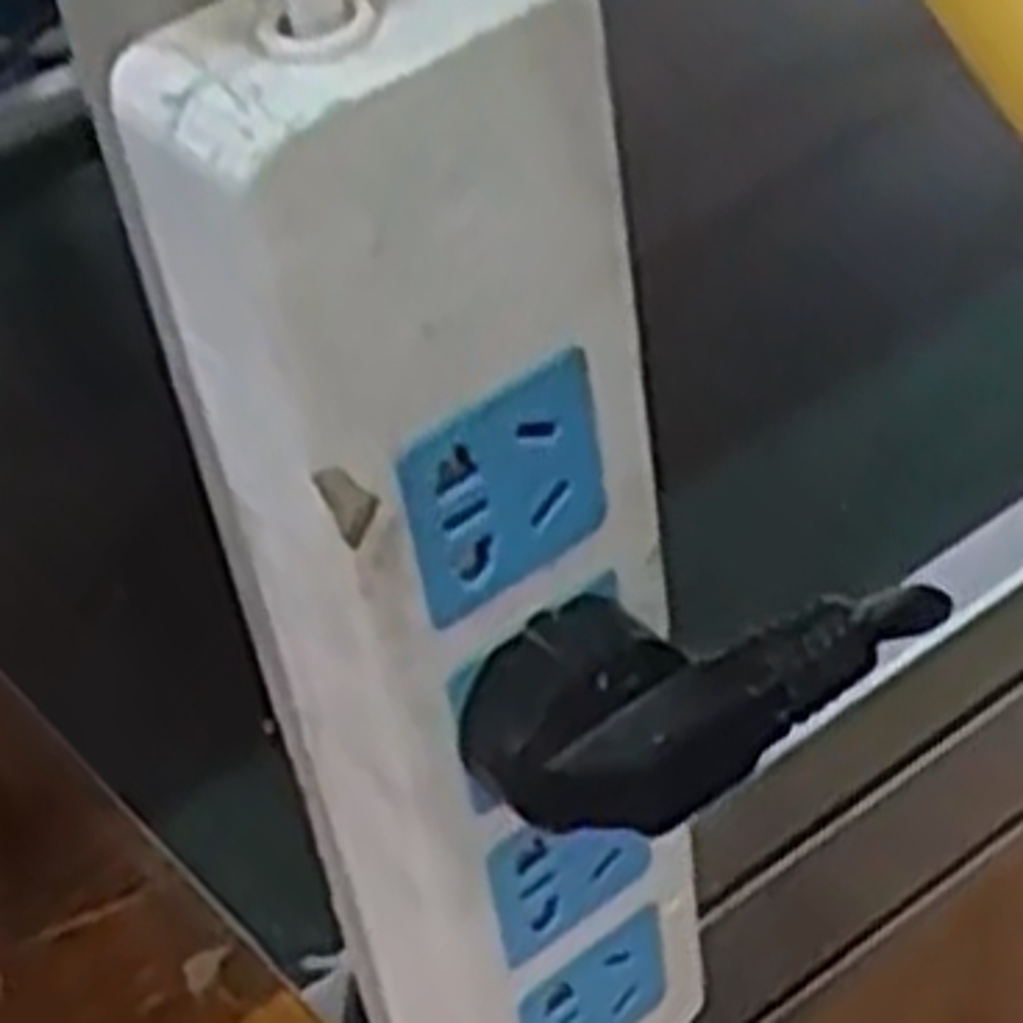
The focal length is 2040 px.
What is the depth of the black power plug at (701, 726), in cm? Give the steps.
Endpoints: (506, 640), (943, 624)
Physical span ≈ 6.7 cm
Span in pixels = √((943 - 506)² + (640 - 624)²) = 437 px
Depth = focal length × physical span / span in pixels = 2040 × 6.7 / 437 = 31.3 cm
